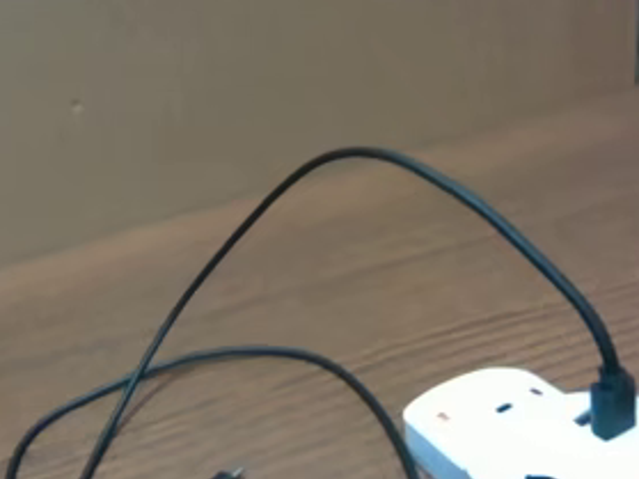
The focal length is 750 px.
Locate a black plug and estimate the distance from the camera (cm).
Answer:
[612, 402], 28.6 cm

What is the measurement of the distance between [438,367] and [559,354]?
0.057m

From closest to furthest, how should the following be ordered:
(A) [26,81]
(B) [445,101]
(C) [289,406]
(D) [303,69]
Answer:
(C) [289,406]
(A) [26,81]
(D) [303,69]
(B) [445,101]

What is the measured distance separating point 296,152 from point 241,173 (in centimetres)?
5.0

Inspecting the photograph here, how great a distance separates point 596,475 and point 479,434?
0.192 ft

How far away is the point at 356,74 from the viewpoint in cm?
63.2

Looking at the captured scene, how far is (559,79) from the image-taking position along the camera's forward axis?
69.3 cm

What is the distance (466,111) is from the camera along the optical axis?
677 millimetres

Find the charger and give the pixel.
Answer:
(356, 154)

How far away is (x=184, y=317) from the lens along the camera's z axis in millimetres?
486

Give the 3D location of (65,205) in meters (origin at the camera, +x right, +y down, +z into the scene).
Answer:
(-0.212, -0.029, 0.595)

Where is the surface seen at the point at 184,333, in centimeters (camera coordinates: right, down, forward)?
(-8.7, 6.0, 46.9)

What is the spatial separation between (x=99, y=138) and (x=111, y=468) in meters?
0.303

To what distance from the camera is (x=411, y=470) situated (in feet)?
1.112

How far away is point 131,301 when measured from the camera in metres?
0.514

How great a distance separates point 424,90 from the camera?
65.7 centimetres

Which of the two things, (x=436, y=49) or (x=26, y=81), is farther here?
(x=436, y=49)

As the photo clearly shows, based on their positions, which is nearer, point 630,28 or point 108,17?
point 108,17

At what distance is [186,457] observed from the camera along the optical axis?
370mm
